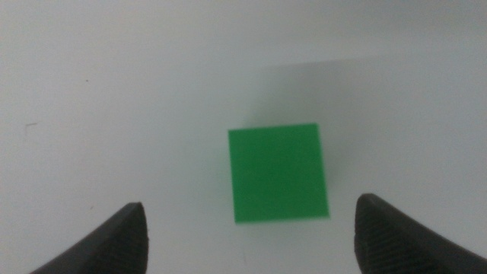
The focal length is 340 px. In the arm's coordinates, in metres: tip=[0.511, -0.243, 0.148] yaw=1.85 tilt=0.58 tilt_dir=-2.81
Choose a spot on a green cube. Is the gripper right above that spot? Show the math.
Green cube: pixel (278, 176)
Spot straight below the gripper: (259, 215)
Gap right in the picture ~ 0.011 m
Gap up in the picture ~ 0.021 m
Picture right, in the arm's axes = (cos(yaw), sin(yaw)) = (cos(1.85), sin(1.85)) = (-0.276, 0.961)
Picture up, in the arm's axes = (-sin(yaw), cos(yaw)) = (-0.961, -0.276)
Move = gap right * picture right + gap up * picture up = 0.011 * (-0.276, 0.961) + 0.021 * (-0.961, -0.276) = (-0.023, 0.005) m
Target = tip + move = (0.511, -0.243) + (-0.023, 0.005) = (0.488, -0.238) m
Distance to move = sqrt((-0.023)**2 + 0.005**2) = 0.024 m
Lined up (within 0.02 m)? 0.024 >= 0.02, so no
